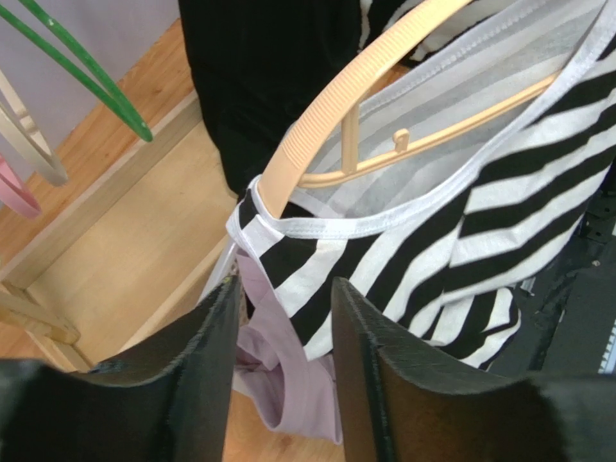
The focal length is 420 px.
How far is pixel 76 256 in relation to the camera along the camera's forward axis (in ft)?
1.981

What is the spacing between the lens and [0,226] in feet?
2.114

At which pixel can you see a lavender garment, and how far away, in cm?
[291,380], 36.4 cm

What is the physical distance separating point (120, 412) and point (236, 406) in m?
0.502

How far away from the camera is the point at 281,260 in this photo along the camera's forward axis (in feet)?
0.783

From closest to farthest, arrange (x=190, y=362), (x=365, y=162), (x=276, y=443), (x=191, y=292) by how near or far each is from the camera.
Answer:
(x=190, y=362)
(x=365, y=162)
(x=276, y=443)
(x=191, y=292)

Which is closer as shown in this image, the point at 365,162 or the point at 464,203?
the point at 365,162

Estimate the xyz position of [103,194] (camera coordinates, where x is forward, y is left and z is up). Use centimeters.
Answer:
(61.3, 30.9, 5.5)

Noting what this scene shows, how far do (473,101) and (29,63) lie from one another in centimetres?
65.0

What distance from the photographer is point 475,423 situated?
0.140ft

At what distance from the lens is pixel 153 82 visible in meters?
0.750

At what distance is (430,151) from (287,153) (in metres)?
0.099

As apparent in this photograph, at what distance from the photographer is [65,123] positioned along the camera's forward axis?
701 mm

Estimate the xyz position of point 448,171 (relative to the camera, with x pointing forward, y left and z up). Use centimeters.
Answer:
(27.2, -9.0, 3.8)

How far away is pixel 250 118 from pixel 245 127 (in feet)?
0.051

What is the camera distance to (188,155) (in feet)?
2.186

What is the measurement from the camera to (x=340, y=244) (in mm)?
252

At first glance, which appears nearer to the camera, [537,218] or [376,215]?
[376,215]
